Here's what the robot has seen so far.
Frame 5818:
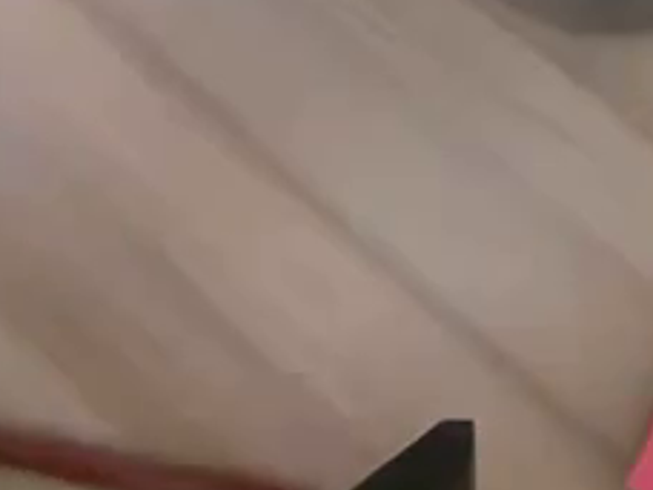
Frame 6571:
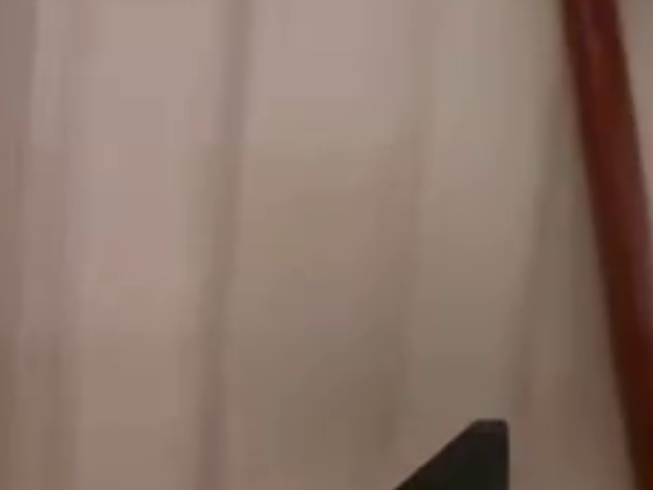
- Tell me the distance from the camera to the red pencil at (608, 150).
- ~11.6 cm.
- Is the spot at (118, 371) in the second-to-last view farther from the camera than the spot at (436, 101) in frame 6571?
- Yep.
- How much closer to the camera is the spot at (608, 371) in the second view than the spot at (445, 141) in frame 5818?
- 2.9 cm.
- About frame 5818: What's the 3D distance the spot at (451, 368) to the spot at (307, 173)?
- ~3.9 cm.
